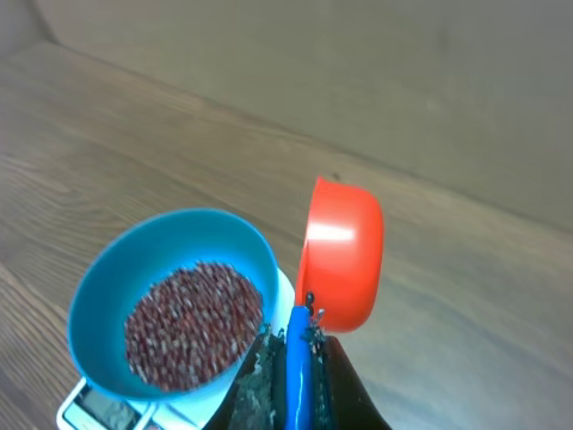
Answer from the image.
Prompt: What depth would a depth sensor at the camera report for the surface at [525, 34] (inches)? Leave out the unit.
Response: 12.4

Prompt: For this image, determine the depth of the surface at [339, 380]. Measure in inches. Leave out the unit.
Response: 2.7

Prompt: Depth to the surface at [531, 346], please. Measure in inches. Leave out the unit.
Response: 13.7

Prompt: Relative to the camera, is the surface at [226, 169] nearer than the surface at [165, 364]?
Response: No.

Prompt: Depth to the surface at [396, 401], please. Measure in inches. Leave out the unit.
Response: 13.2

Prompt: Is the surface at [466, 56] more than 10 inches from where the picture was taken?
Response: Yes.

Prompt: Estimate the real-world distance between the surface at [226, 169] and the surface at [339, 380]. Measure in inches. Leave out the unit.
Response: 19.8

